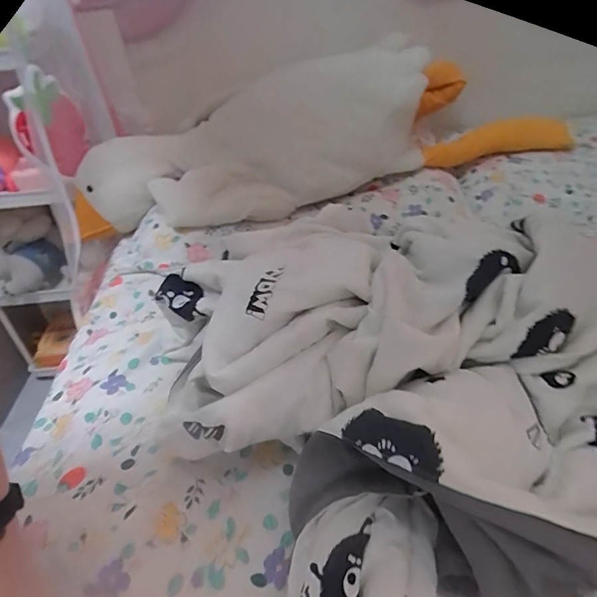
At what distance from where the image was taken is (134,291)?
0.81 m

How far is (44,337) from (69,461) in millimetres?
984

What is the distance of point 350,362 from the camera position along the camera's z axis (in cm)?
45.5

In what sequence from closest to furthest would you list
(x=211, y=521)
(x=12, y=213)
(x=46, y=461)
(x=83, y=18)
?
(x=211, y=521) < (x=46, y=461) < (x=83, y=18) < (x=12, y=213)

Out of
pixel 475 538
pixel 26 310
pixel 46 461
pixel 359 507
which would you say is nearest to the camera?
pixel 475 538

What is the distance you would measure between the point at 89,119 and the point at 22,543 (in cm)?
84.0

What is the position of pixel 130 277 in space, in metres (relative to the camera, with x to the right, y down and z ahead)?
(-0.311, -0.039, 0.838)

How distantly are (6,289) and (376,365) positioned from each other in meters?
1.04

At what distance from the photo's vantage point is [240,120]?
3.031 ft

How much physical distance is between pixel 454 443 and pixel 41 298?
3.916 ft

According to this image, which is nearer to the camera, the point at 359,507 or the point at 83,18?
the point at 359,507

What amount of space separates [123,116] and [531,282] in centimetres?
101.4

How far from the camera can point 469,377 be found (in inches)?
17.39

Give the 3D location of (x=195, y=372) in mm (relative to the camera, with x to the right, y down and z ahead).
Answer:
(-114, 82, 497)

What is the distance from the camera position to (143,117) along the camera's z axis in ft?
3.44

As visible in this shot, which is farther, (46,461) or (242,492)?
(46,461)

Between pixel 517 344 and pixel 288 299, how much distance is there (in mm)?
233

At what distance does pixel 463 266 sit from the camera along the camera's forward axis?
47.8 cm

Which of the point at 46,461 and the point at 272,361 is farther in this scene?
the point at 46,461

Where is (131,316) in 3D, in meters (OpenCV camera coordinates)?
(-0.280, 0.030, 0.759)

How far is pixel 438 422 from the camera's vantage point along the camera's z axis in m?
0.37

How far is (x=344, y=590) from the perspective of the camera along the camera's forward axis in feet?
1.24

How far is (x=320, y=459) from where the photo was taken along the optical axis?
1.429ft
